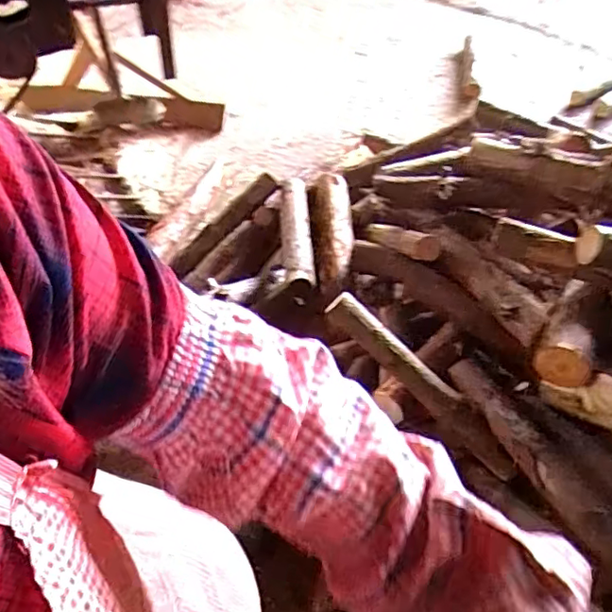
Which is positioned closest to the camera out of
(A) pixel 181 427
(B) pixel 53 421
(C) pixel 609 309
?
(B) pixel 53 421

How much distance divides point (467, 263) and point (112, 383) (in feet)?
4.04

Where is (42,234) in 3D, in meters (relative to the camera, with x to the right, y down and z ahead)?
(-0.096, -0.026, 0.210)

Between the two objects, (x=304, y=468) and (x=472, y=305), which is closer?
(x=304, y=468)

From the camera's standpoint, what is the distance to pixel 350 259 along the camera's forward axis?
67.25 inches

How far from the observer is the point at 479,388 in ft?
4.00

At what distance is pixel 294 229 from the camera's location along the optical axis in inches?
68.32

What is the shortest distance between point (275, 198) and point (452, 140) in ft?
2.43

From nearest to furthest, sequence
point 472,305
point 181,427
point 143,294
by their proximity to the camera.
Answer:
1. point 143,294
2. point 181,427
3. point 472,305

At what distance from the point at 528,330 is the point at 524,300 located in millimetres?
62

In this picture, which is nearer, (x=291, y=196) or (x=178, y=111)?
(x=291, y=196)

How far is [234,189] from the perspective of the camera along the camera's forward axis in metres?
2.12

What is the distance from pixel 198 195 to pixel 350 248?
0.72m

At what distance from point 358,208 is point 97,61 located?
128.1cm

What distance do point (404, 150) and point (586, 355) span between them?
1.22 metres

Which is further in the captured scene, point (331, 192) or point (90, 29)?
point (90, 29)

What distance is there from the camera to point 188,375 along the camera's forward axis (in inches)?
10.67

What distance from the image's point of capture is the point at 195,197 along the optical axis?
212.8 centimetres

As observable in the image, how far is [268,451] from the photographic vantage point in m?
0.28

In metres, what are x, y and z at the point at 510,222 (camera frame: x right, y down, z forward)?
(0.417, -0.170, 1.178)

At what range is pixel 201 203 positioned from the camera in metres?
2.11

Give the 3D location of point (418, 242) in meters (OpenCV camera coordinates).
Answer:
(0.282, -0.159, 1.442)

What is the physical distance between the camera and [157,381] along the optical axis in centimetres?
26.1
